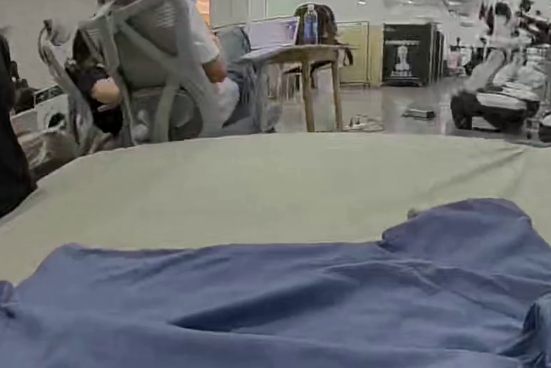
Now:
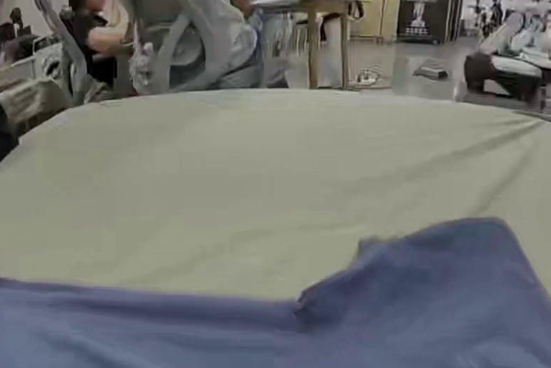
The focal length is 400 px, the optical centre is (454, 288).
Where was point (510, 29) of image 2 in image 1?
[492, 65]
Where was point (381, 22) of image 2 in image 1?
[366, 67]
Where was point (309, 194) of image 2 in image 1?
[338, 214]
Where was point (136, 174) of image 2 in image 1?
[172, 206]
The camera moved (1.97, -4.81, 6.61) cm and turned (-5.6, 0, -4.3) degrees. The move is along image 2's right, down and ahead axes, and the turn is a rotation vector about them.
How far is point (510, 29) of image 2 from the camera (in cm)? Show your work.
In image 1: (492, 65)
Lens distortion: too large to triangulate
Estimated depth ≈ 303.6 cm
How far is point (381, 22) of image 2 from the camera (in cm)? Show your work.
In image 1: (366, 67)
Lens distortion: too large to triangulate
Estimated depth ≈ 560.1 cm
